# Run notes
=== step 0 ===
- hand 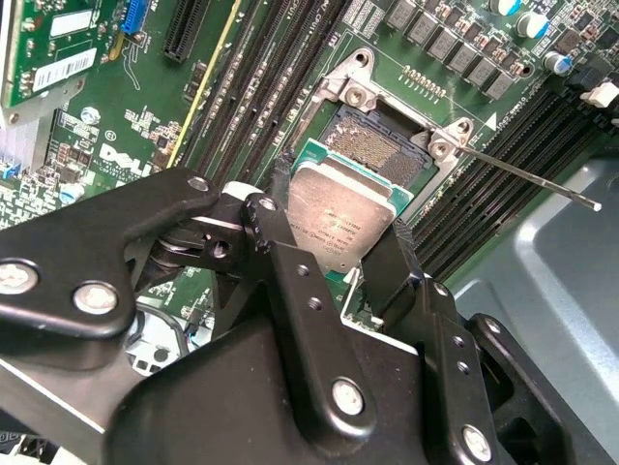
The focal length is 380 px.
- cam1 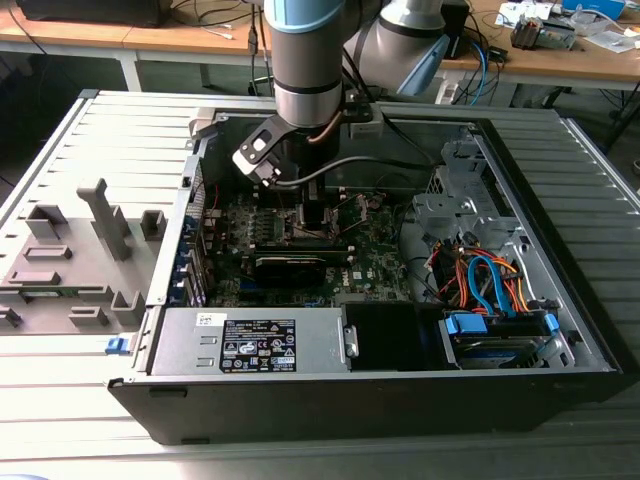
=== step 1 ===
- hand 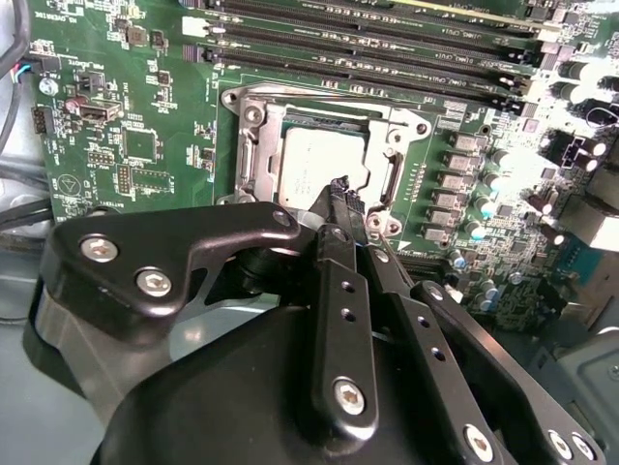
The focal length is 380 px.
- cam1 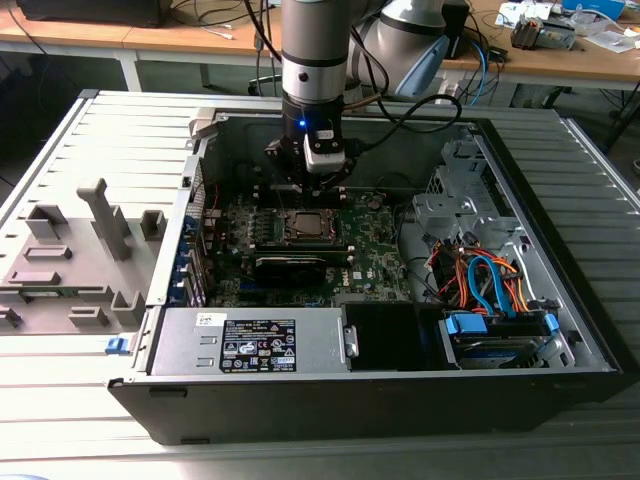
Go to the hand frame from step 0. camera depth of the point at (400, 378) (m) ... 0.084
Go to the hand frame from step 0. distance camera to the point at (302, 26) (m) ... 0.148
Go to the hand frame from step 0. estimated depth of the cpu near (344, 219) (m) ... 0.142
